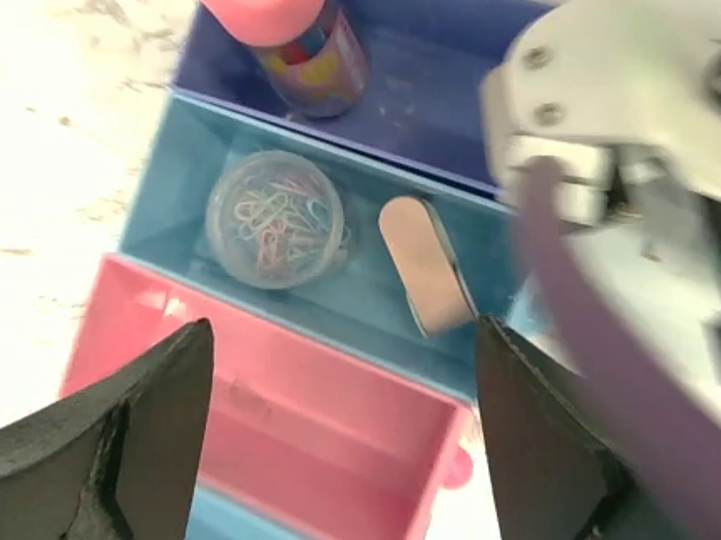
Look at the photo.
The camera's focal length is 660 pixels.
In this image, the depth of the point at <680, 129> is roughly 15.4 centimetres.
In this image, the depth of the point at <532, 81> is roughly 17.0 centimetres.
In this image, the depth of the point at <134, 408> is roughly 9.5 centimetres.
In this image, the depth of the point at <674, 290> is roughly 29.9 centimetres.
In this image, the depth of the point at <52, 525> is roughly 6.9 centimetres.
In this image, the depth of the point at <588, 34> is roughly 16.5 centimetres.
